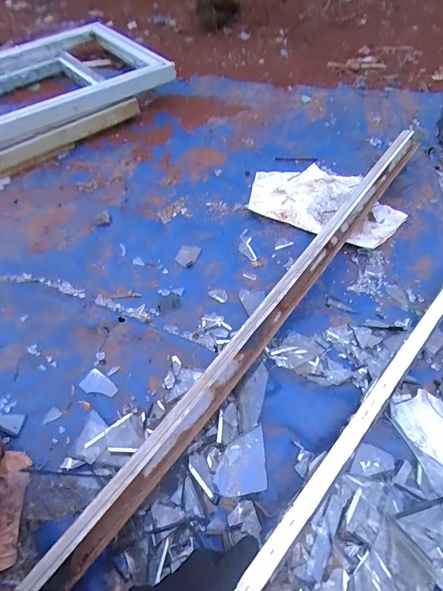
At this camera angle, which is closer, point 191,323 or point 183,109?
point 191,323

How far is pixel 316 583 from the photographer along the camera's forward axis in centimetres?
35.7

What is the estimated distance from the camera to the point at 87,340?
0.55 meters

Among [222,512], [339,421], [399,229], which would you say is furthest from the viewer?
[399,229]

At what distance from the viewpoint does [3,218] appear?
73.3 cm

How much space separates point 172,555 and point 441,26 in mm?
1608

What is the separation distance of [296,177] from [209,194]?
186 mm

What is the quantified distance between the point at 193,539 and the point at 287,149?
757 millimetres

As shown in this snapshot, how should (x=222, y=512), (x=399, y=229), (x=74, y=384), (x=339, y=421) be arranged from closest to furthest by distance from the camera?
(x=222, y=512) < (x=339, y=421) < (x=74, y=384) < (x=399, y=229)

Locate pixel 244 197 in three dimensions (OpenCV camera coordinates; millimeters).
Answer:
(48, -206, 728)

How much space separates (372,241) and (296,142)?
13.08 inches

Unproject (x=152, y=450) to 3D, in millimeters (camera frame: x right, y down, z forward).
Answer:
(-79, 179, 399)

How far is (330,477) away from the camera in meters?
0.37

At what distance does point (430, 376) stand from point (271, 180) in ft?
1.56

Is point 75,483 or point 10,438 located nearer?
point 75,483

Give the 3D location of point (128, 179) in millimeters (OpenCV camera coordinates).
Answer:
(-209, -260, 775)

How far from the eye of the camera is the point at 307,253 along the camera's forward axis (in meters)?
0.54

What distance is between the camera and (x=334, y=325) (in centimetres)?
53.8

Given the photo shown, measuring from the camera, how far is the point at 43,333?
0.56 meters

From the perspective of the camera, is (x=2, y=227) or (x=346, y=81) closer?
(x=2, y=227)

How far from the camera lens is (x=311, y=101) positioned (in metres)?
0.91

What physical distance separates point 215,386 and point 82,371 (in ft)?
0.69

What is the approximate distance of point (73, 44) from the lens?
107.9 cm
